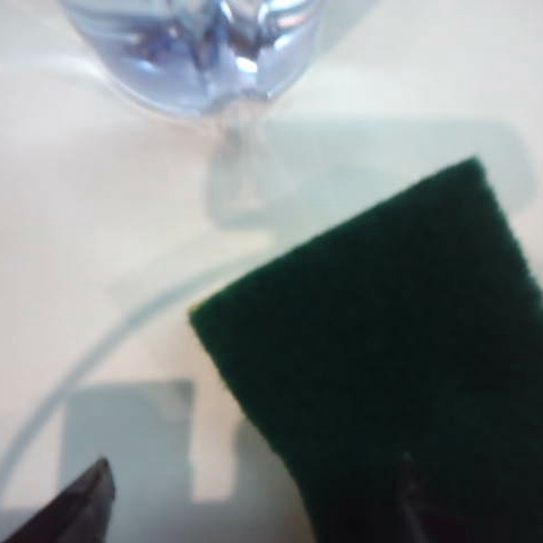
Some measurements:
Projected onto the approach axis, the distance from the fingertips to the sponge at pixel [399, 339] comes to 2.1 cm.
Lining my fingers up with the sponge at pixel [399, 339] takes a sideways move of 2.9 cm to the right.
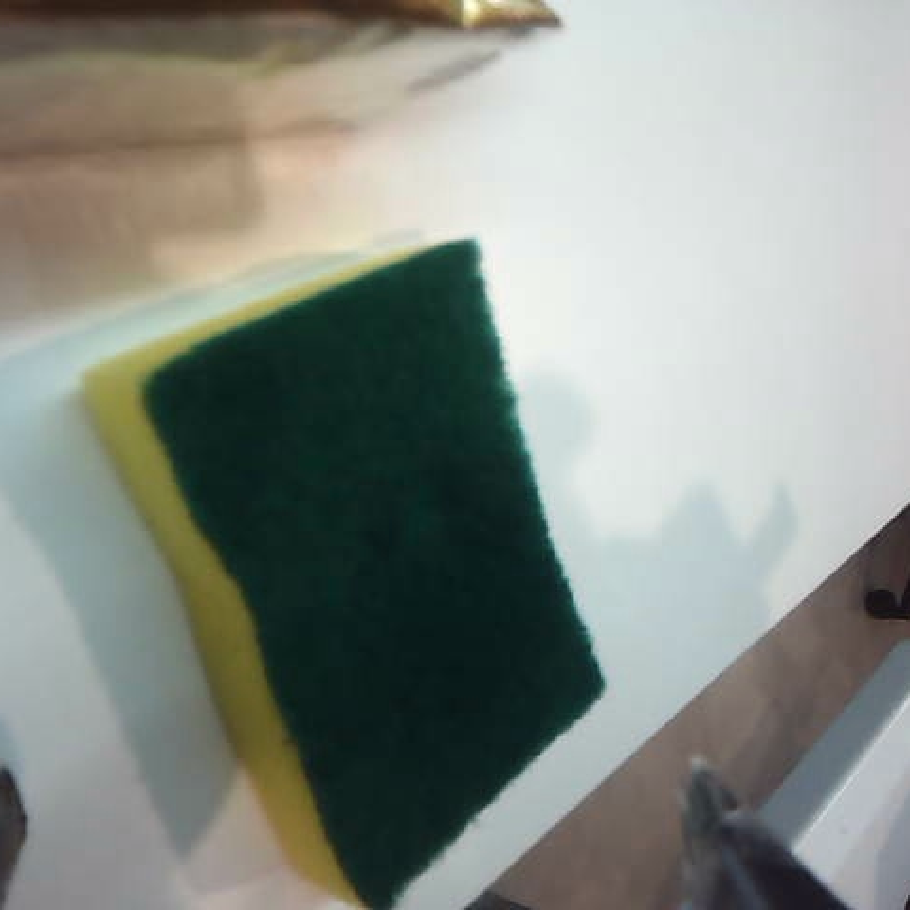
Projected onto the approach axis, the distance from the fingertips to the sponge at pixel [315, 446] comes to 5.7 cm.
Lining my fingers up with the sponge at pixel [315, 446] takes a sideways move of 1.1 cm to the left.
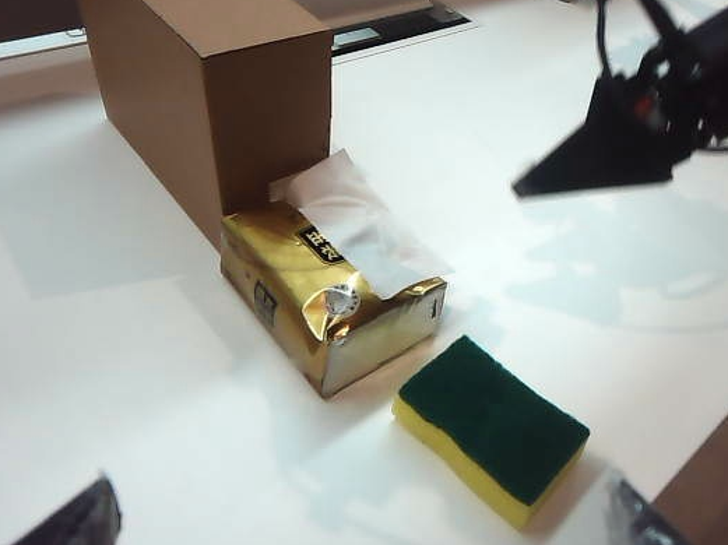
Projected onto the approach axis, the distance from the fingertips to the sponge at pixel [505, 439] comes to 21.0 cm.
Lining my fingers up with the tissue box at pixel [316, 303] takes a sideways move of 5.9 cm to the left.
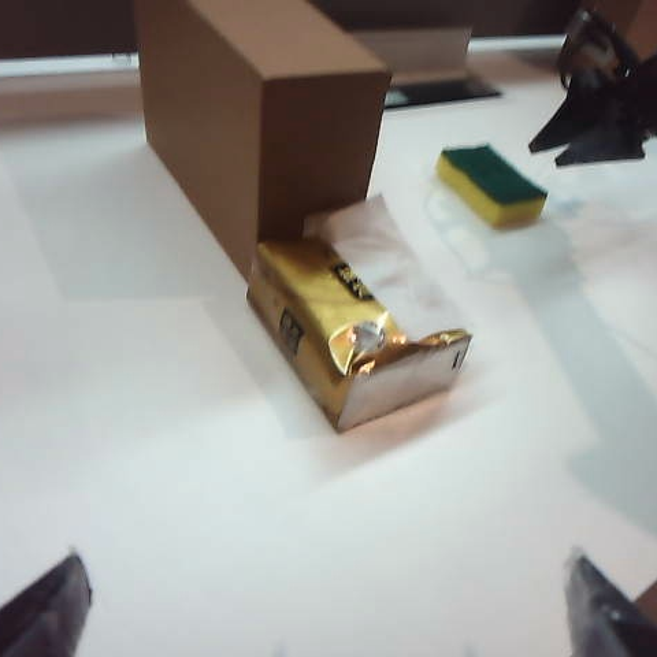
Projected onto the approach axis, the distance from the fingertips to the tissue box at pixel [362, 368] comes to 25.0 cm.
